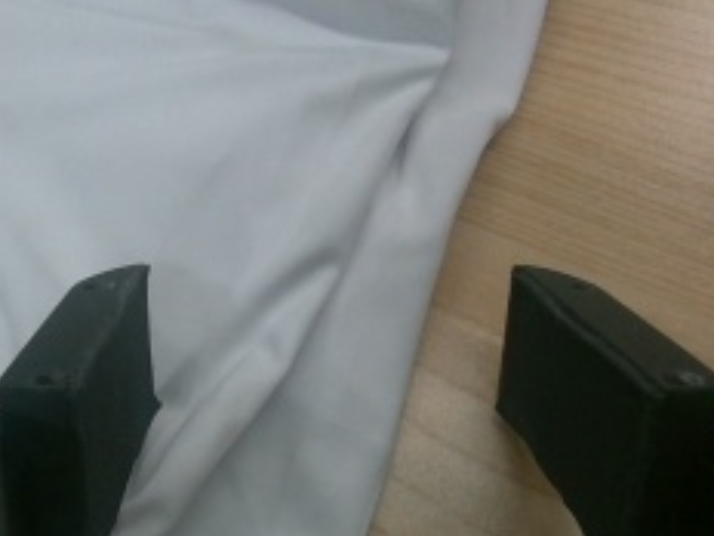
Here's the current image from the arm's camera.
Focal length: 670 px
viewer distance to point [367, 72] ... 0.123 m
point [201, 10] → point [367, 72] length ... 0.041 m
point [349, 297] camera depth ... 0.100 m
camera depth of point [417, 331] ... 0.102 m
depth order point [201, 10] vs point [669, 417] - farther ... point [201, 10]
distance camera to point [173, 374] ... 0.094 m
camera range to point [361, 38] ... 0.133 m
